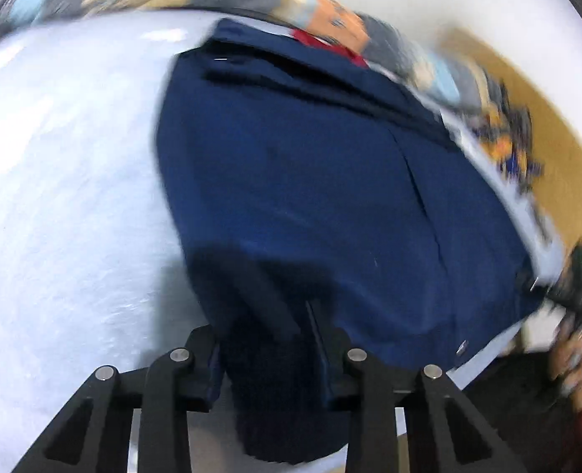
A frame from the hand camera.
> What's the depth to point (331, 158)? Answer in a sentence.
I'd estimate 191 mm.
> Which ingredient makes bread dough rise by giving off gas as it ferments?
Yeast
> For this image, determine the depth of point (119, 403). Answer in a sentence.
Its depth is about 50 mm.
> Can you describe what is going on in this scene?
A dark navy piece of fabric is spread out on a pale, patterned surface that looks like a bed. Black gripper fingers in the foreground are at its near edge, where the cloth is bunched up. Colourful patterned fabric lies along the far side, and part of a person's hand shows at the right edge.
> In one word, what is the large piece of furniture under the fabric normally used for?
Sleeping
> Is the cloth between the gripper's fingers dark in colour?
Yes, it is a dark navy blue.
